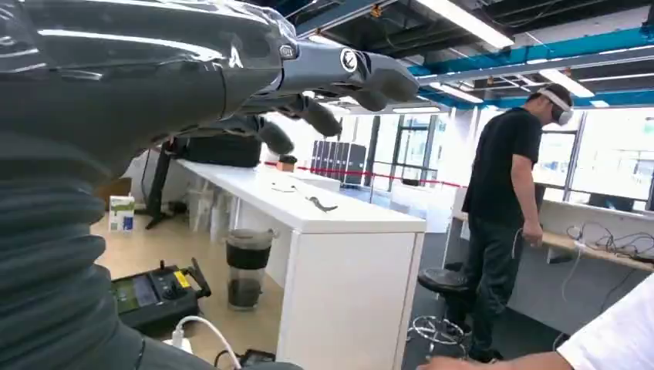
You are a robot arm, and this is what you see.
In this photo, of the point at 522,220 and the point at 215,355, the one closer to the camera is the point at 215,355.
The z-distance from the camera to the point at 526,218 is 1.63 metres.
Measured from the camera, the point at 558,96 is 1.79 metres away.
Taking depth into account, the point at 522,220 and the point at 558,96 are 0.72 metres apart.
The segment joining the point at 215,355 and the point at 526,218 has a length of 1.61 metres.
